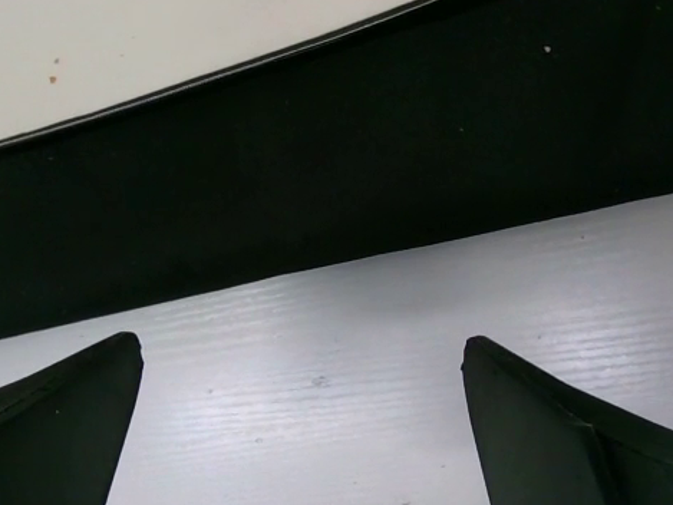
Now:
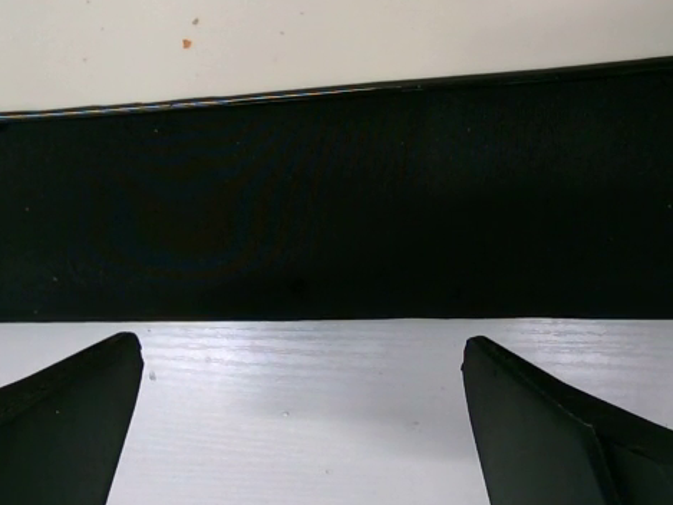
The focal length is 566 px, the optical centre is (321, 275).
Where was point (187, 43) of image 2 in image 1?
[53, 79]
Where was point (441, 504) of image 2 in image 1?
[364, 452]
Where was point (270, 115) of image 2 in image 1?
[133, 125]
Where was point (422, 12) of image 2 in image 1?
[221, 13]
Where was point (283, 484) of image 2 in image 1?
[223, 460]
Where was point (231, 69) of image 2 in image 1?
[90, 91]
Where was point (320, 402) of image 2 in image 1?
[236, 373]
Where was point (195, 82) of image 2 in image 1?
[65, 108]
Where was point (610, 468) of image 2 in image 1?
on the gripper
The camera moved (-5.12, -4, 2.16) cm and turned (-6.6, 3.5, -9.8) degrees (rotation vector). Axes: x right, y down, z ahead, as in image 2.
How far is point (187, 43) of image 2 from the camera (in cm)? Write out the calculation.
Same point in image 1: (53, 79)
Lens distortion: small
Corrected for the turn = (53, 79) rotated by (6.6, -3.5, 9.8) degrees = (40, -55)
Parallax in x = 40 − 187 = -147 px
Pixels from centre = 40 − 321 = -281 px
Depth = (focal length × move right − pixels from centre × move ahead) / parallax = (566 × (-5.12) − (-281) × 2.16) / (-147) = (-2897.92 − (-606.96)) / (-147) = -2290.96 / (-147) = 15.6 cm
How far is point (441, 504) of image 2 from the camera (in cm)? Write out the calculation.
Same point in image 1: (364, 452)
Lens distortion: small
Corrected for the turn = (364, 452) rotated by (6.6, -3.5, 9.8) degrees = (304, 384)
Parallax in x = 304 − 441 = -137 px
Pixels from centre = 304 − 321 = -17 px
Depth = (focal length × move right − pixels from centre × move ahead) / parallax = (566 × (-5.12) − (-17) × 2.16) / (-137) = (-2897.92 − (-36.72)) / (-137) = -2861.2 / (-137) = 20.9 cm
